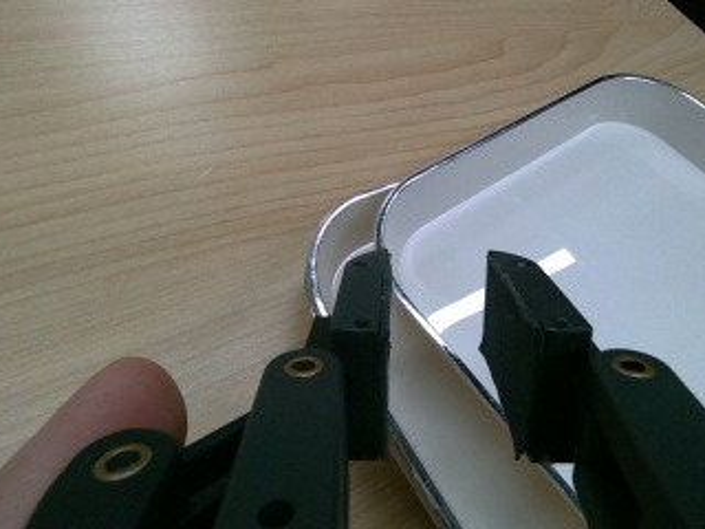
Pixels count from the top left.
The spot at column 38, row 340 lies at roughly 13.0 centimetres from the camera.
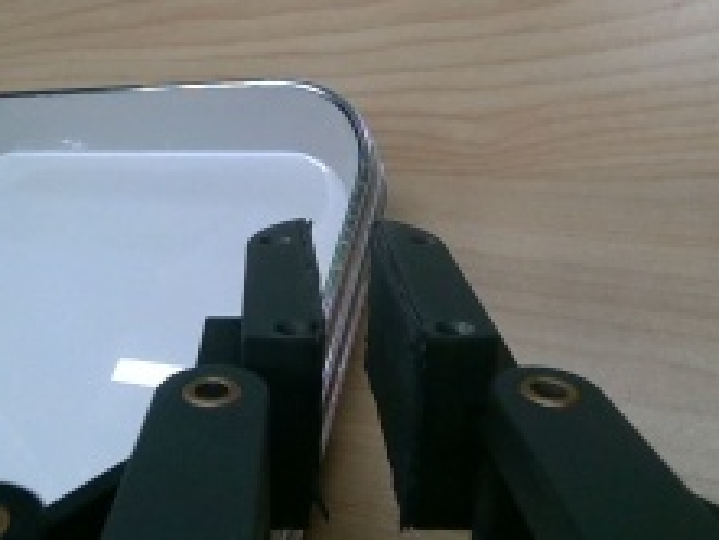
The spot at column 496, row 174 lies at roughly 17.1 centimetres from the camera.
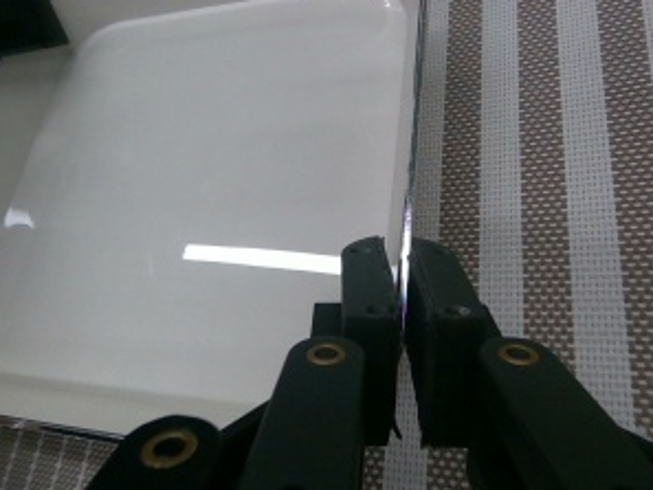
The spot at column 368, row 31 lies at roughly 17.0 centimetres from the camera.
